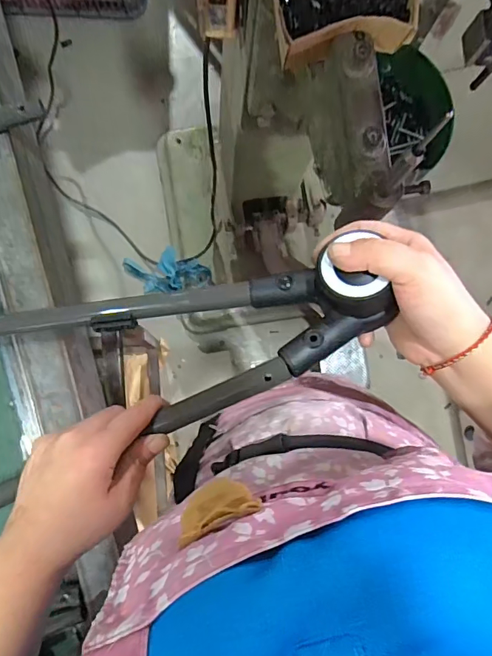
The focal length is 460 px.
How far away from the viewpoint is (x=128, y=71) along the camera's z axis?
1452 millimetres

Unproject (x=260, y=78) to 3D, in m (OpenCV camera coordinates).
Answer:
(0.018, -0.317, 0.635)

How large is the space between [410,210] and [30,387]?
1311mm

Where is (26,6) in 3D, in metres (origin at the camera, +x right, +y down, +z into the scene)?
(-0.582, -0.839, 1.321)

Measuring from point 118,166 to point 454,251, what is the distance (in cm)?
110.9

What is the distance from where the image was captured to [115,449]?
30.6 centimetres

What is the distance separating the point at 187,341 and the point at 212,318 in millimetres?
98

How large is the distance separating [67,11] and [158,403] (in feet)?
4.769

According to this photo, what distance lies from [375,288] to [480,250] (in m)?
1.431

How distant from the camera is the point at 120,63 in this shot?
1.443m

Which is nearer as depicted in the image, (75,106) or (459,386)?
(459,386)

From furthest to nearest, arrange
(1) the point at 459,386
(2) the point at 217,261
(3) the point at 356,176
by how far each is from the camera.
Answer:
(2) the point at 217,261
(3) the point at 356,176
(1) the point at 459,386

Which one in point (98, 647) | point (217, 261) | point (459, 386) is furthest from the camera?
point (217, 261)

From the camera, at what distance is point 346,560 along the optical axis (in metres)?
0.179

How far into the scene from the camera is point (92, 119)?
141.9cm

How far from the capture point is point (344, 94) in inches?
18.81

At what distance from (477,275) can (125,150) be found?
3.920 feet

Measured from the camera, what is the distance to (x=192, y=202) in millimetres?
1255

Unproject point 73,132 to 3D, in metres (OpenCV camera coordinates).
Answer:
(-0.497, -0.555, 1.398)

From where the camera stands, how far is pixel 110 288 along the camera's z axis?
1358 mm

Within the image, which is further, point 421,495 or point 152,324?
point 152,324

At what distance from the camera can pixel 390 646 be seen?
15.7 centimetres

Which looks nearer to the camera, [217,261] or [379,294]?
[379,294]
